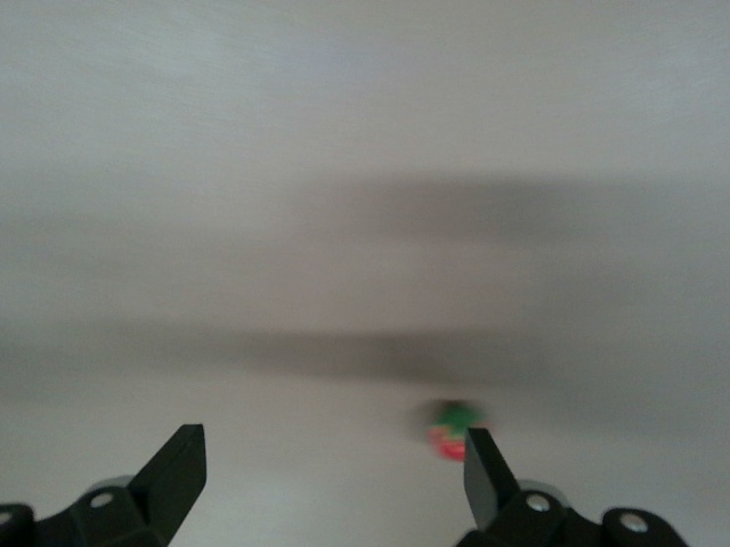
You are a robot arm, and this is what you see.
Q1. What's the depth of pixel 362,323 in this frame? Round it. Reply in plain English.
A1. I'd estimate 25 centimetres.

Q2. Is pixel 415,470 further back in the scene than pixel 297,79? (yes/no)
A2. Yes.

Q3. Estimate depth: pixel 237,100. Round it. Reply in plain English.
A3. Depth: 22 centimetres.

Q4. Of pixel 315,57 and pixel 153,474, which one is farther from the camera? Reply in plain English.
A4. I'd go with pixel 315,57.

Q5. Work out how far pixel 524,86 is from the camera's viewpoint. Round it. Reply in plain English.
A5. I'd say 21 centimetres.

